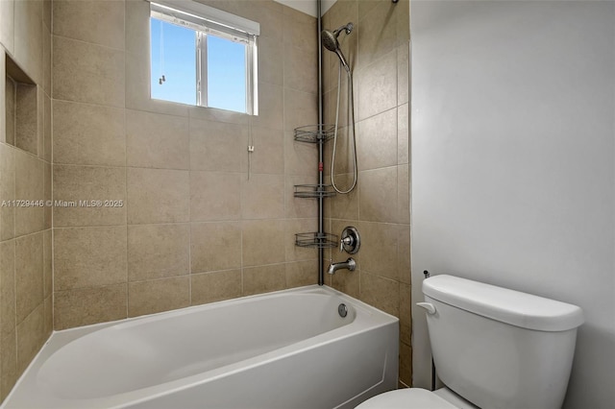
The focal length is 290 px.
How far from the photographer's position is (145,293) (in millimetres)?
1645

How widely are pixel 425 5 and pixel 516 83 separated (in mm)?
651

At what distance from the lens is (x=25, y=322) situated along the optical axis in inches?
44.4

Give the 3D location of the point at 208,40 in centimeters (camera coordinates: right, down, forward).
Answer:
(-65, -107, 190)

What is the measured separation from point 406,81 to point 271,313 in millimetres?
1616

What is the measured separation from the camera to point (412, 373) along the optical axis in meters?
1.48

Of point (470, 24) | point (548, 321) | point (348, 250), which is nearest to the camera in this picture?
point (548, 321)

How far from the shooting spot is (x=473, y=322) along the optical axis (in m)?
0.99

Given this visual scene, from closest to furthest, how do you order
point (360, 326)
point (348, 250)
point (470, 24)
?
1. point (470, 24)
2. point (360, 326)
3. point (348, 250)

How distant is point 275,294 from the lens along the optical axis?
78.7 inches

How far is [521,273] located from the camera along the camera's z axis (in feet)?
3.47

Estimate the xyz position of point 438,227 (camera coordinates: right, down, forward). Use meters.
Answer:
(0.61, 0.11, 1.35)

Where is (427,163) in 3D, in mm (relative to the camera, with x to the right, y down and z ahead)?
(577, -197, 1394)

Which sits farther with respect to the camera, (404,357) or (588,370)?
(404,357)

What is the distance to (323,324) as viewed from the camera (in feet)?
6.38

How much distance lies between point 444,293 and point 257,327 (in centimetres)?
124

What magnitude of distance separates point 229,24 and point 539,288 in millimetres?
2131

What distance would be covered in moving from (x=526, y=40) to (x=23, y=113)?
202cm

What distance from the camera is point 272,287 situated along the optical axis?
2.04 metres

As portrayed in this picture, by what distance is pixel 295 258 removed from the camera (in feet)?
6.95

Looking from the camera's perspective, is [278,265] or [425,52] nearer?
[425,52]

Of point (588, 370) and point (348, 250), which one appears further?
point (348, 250)

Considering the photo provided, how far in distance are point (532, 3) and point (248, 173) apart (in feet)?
5.16
